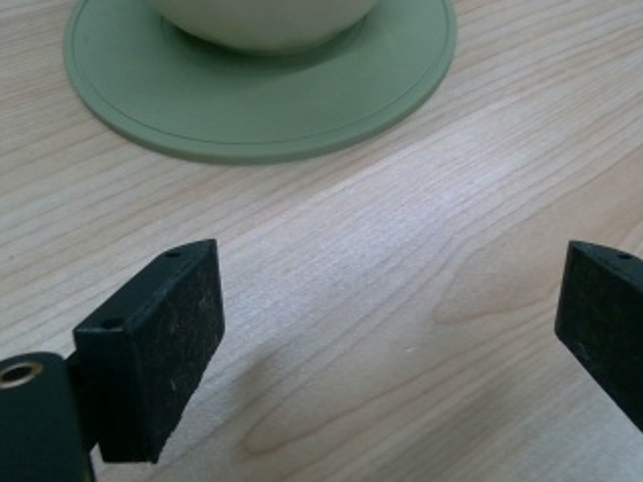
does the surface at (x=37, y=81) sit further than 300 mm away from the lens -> nope
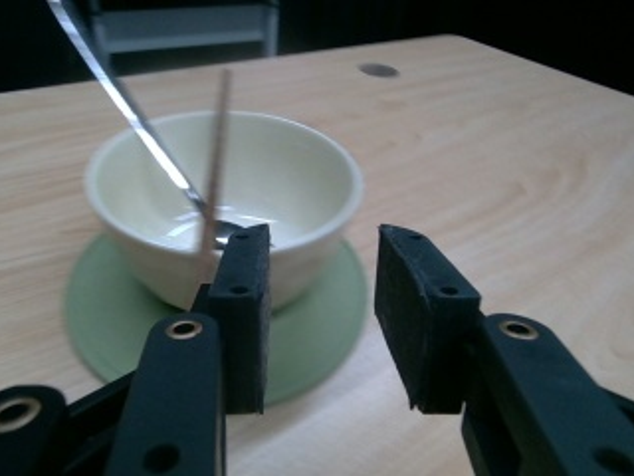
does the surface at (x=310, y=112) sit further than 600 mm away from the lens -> nope
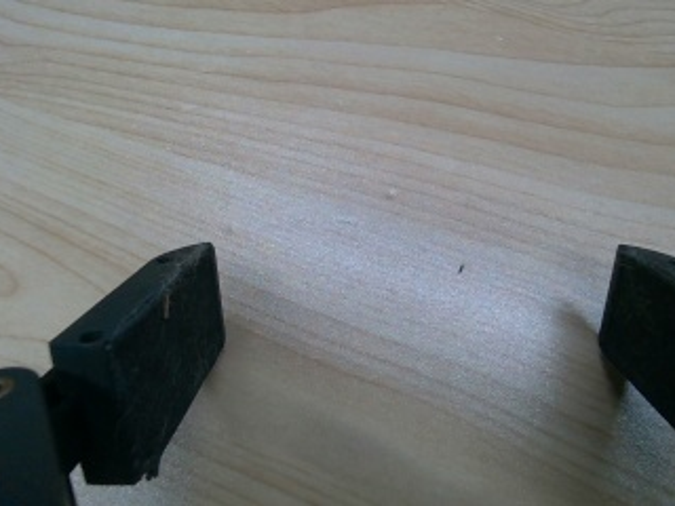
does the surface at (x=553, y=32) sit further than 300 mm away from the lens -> nope
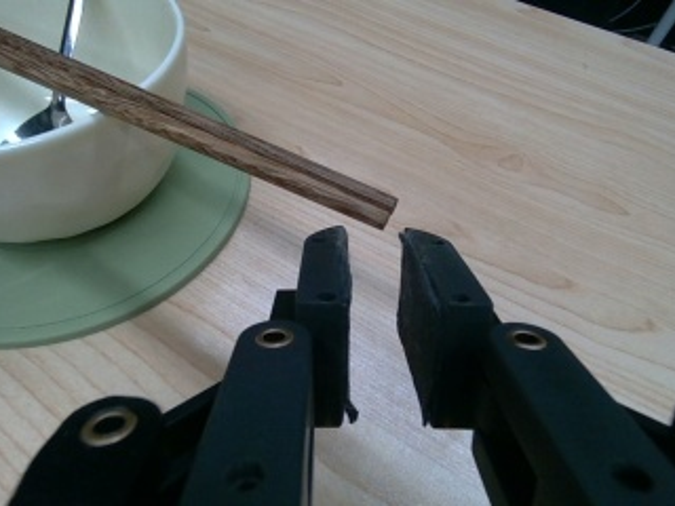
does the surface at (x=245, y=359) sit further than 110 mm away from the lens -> nope
